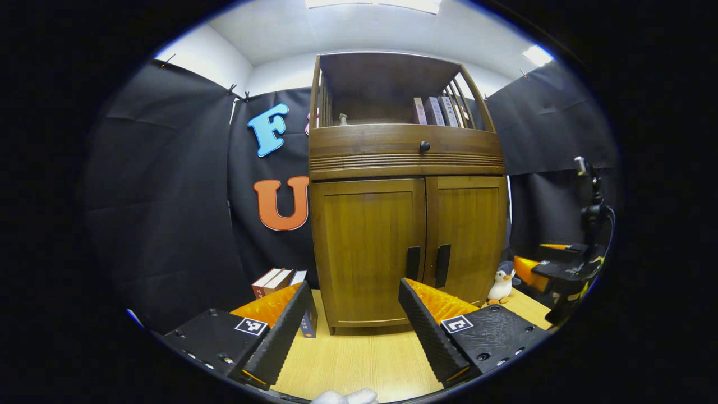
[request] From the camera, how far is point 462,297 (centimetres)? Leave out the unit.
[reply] 41.4
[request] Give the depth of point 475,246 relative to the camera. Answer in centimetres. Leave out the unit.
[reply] 40.3
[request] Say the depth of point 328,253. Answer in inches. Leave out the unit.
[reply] 16.2
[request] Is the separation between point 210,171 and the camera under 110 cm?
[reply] Yes
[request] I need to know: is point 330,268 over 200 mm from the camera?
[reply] Yes
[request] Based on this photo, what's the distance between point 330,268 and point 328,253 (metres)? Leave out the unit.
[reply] 0.047
